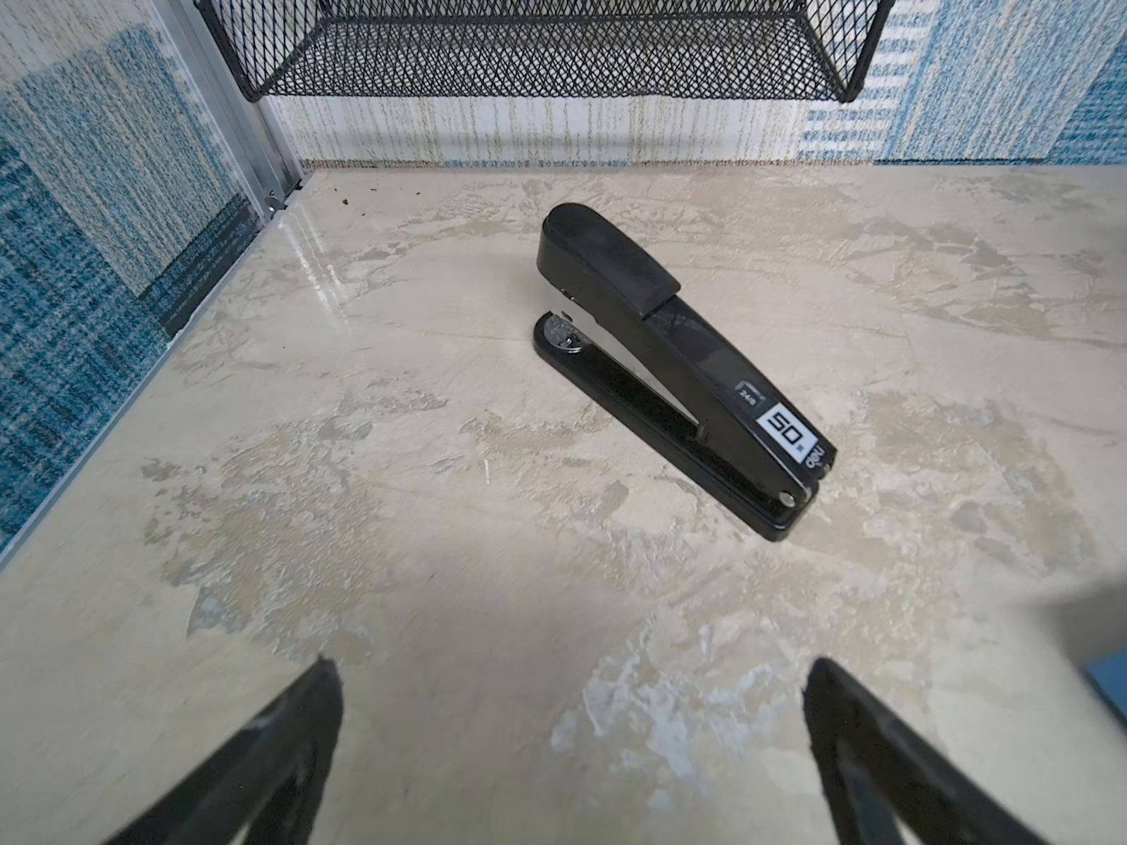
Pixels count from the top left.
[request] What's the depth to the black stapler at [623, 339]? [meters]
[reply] 0.192 meters
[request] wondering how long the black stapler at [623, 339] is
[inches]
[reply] 5.4 inches
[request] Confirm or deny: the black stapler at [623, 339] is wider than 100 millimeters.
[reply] no
